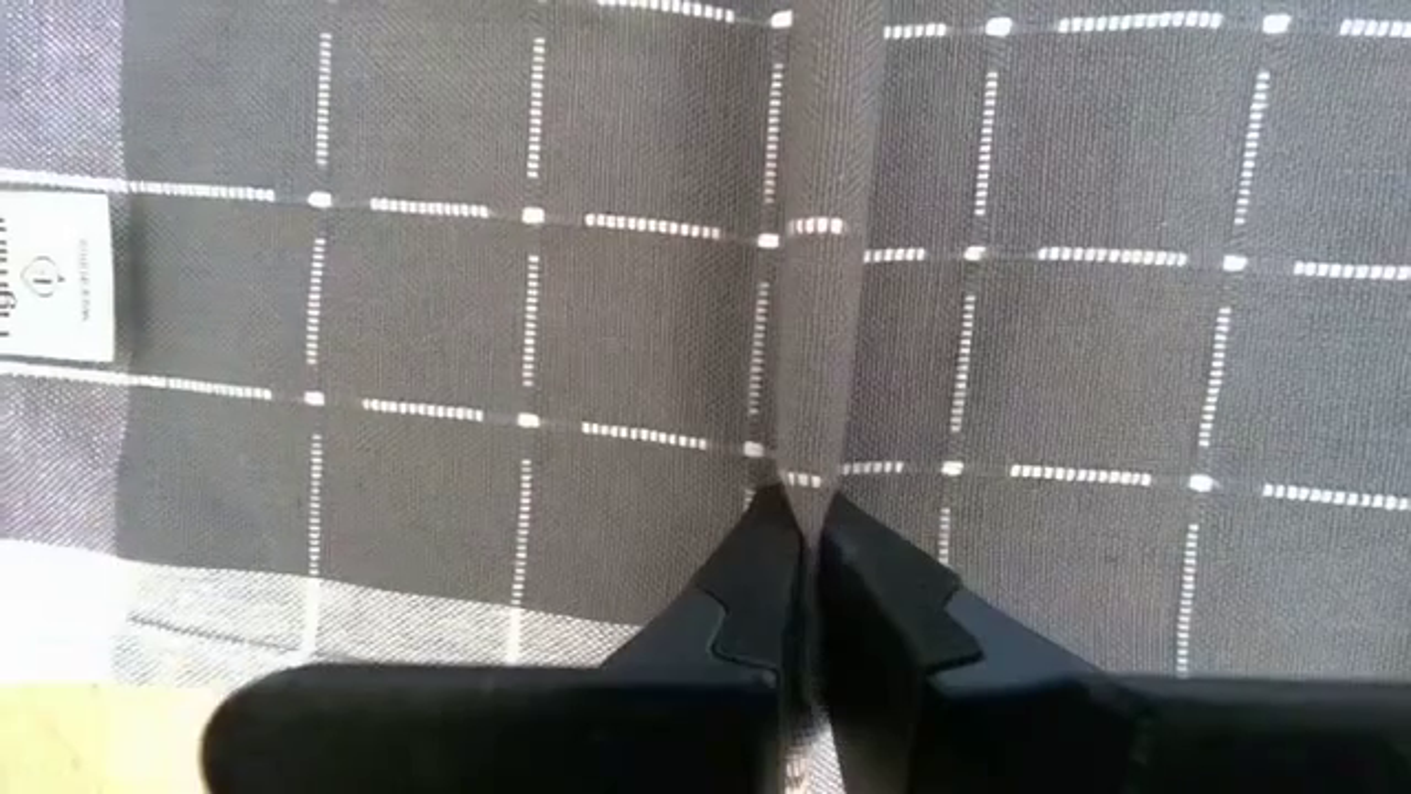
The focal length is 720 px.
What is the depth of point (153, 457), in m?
0.118
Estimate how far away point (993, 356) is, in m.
0.104
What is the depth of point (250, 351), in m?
0.114
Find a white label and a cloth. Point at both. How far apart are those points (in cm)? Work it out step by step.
White label: at (56, 239), depth ≈ 11.2 cm
Cloth: at (585, 263), depth ≈ 10.9 cm
Difference in the image plane ≈ 8.5 cm
Depth difference = 11.2 - 10.9 = 0.3 cm
Total distance = √(difference in the image plane² + depth difference²) = √(8.5² + 0.3²) = 8.5 cm
